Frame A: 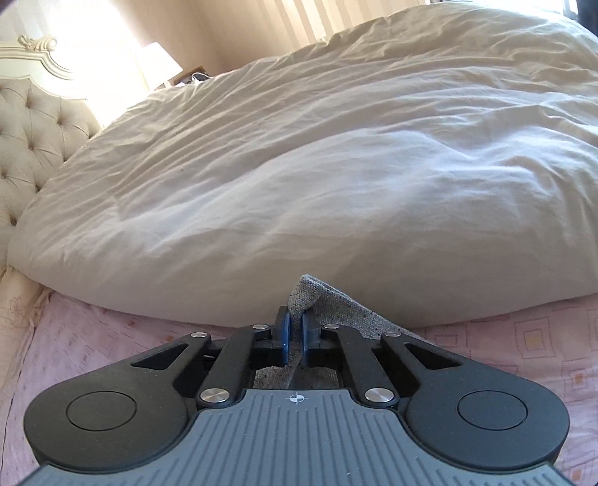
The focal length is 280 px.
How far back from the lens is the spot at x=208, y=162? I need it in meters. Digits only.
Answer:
0.331
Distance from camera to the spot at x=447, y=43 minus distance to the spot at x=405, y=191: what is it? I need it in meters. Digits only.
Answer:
0.186
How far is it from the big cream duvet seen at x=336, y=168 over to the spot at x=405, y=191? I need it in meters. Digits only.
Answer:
0.057
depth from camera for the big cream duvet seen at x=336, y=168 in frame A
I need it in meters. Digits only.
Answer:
0.193
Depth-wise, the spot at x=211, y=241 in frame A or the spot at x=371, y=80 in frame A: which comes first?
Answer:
spot at x=211, y=241 in frame A
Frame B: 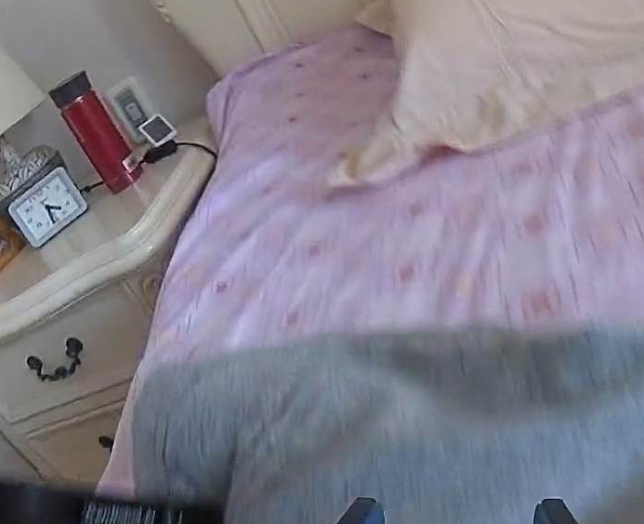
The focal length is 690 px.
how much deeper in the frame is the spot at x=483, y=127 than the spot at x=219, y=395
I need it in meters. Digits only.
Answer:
0.207
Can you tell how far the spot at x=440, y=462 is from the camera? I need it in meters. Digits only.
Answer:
0.253
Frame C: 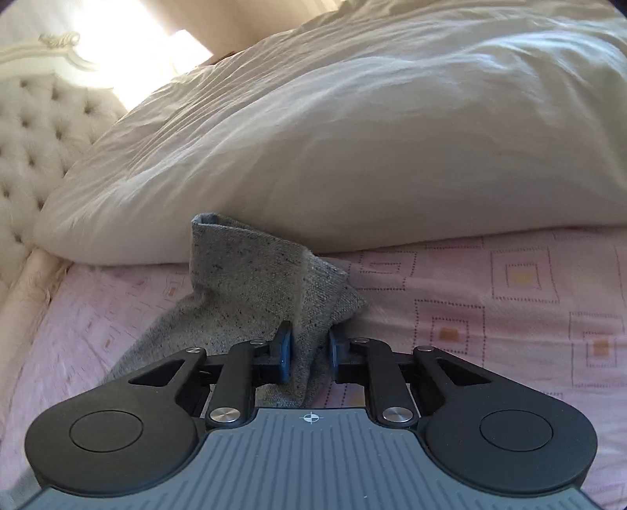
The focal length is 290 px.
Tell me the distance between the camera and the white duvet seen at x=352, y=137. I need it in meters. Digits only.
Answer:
0.141
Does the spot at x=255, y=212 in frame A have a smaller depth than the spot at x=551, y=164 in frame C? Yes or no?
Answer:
no
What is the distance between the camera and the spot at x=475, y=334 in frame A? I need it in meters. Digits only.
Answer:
0.153
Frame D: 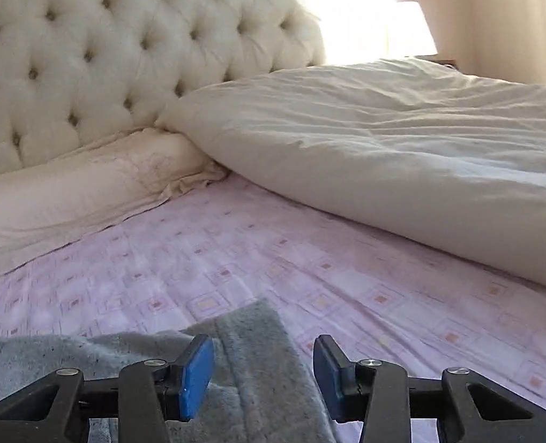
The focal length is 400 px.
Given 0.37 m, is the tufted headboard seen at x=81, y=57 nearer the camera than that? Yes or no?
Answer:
no
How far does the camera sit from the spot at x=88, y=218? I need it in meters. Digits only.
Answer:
0.644
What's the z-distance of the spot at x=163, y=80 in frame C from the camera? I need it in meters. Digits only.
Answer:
1.062
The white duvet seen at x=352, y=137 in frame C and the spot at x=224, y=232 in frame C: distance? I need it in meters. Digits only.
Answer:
0.089
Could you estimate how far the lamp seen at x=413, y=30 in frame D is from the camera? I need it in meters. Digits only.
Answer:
1.389
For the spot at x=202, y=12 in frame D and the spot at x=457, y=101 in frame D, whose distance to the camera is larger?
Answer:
spot at x=202, y=12 in frame D
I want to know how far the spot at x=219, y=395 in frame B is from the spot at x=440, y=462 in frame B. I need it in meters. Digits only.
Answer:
0.127
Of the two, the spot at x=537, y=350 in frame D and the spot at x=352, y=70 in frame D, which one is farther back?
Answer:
spot at x=352, y=70 in frame D
